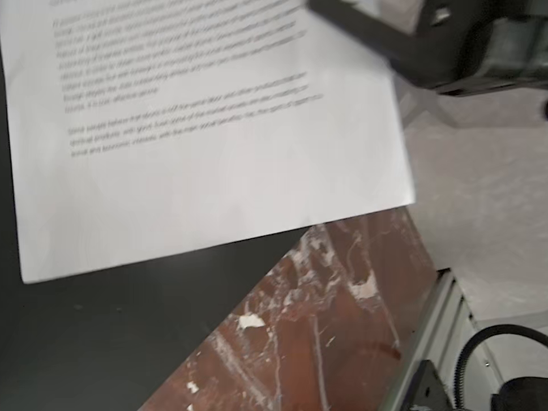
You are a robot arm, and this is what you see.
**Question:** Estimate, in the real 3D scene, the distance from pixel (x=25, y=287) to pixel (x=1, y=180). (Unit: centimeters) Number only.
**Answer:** 5.7

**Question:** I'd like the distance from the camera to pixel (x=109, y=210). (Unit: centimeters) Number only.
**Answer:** 19.8

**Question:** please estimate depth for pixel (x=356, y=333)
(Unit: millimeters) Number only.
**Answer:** 409

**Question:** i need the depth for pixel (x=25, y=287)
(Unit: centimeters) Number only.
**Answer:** 17.6

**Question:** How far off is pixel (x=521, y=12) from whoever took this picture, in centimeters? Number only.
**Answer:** 17.3

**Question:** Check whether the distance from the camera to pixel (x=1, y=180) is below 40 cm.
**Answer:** Yes

